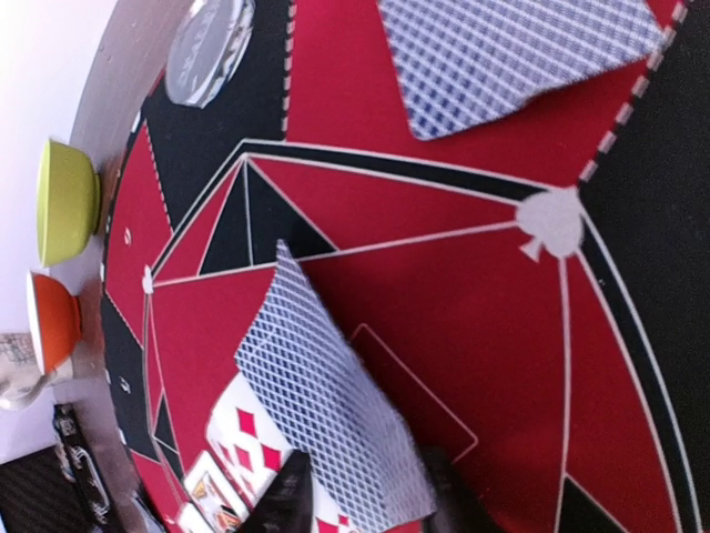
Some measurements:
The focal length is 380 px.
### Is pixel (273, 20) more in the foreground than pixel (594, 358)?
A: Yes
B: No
B: No

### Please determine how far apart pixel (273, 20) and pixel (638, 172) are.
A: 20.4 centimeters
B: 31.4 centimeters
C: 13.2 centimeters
C: 13.2 centimeters

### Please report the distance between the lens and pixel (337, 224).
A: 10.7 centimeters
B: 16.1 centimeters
A: 10.7 centimeters

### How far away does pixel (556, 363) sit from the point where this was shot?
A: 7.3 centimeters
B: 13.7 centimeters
A: 7.3 centimeters

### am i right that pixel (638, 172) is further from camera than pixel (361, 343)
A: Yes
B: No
B: No

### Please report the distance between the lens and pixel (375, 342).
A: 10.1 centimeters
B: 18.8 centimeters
A: 10.1 centimeters

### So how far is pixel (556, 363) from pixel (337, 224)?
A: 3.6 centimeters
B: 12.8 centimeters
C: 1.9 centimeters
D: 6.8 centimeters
D: 6.8 centimeters

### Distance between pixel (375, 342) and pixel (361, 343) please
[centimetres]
0.5 centimeters

